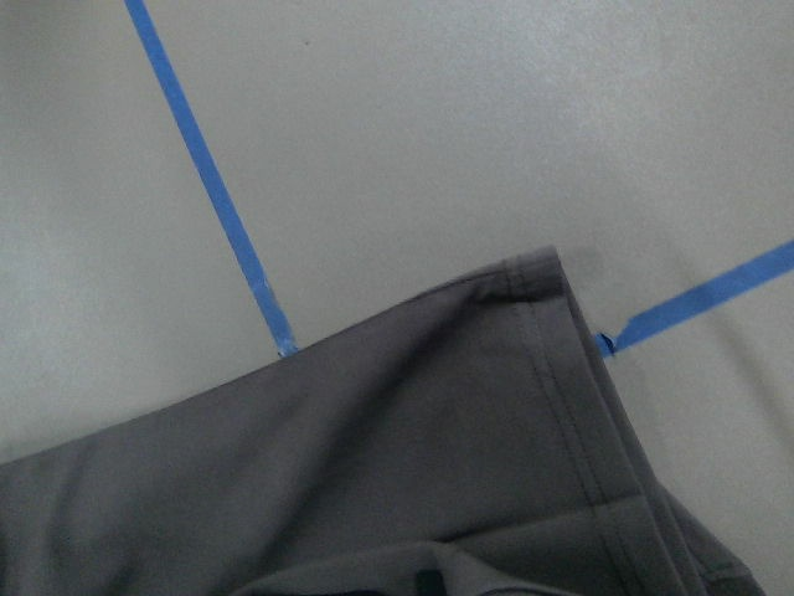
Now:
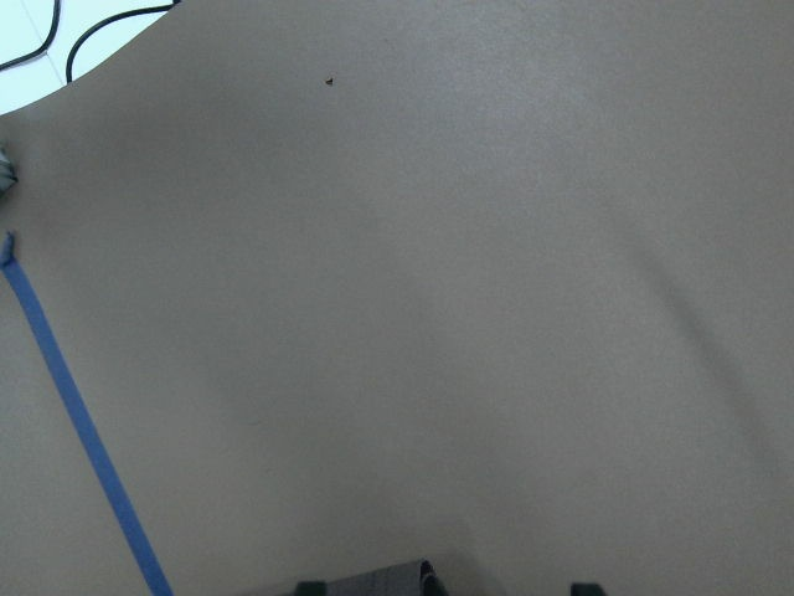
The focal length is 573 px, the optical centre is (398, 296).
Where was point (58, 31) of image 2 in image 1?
out of view
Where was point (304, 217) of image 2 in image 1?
out of view
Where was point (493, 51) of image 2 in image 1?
out of view
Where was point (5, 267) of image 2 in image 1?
out of view
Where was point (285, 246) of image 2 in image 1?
out of view
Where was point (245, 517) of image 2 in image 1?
[279, 99]
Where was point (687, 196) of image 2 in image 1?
out of view
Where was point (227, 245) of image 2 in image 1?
out of view
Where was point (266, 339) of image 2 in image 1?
out of view
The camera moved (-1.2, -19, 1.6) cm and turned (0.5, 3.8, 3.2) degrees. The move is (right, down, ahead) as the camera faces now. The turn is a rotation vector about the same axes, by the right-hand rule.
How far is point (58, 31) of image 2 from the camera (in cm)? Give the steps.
Match in image 1: out of view, so can't triangulate
Estimated depth ≈ 42.2 cm
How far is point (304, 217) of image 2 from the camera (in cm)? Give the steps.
Match in image 1: out of view, so can't triangulate
Estimated depth ≈ 26.2 cm
